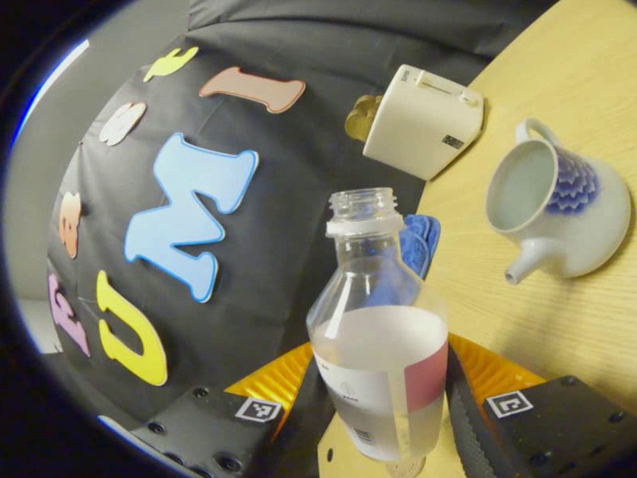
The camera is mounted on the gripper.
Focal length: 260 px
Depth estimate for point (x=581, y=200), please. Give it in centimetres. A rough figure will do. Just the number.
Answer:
7
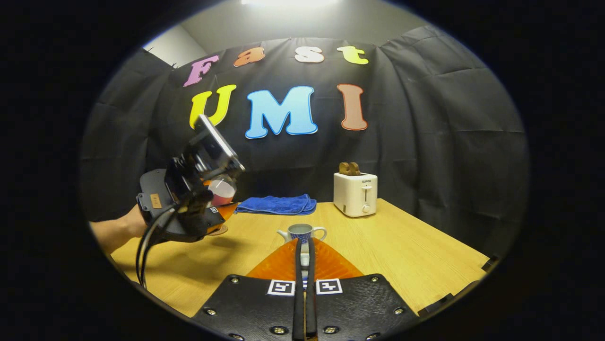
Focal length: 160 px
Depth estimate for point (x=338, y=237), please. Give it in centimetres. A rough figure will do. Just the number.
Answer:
38
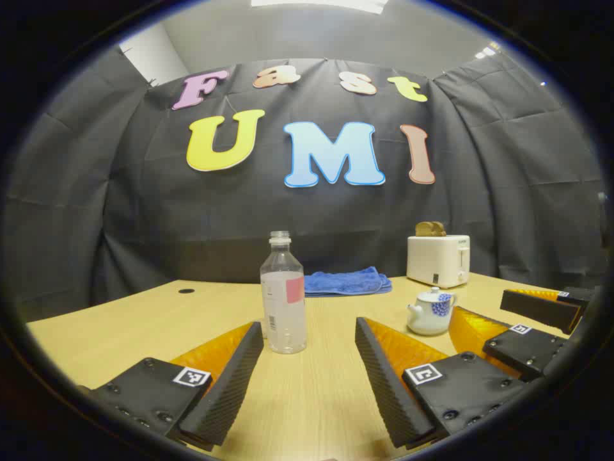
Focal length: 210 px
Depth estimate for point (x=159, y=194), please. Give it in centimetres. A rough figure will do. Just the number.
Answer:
70
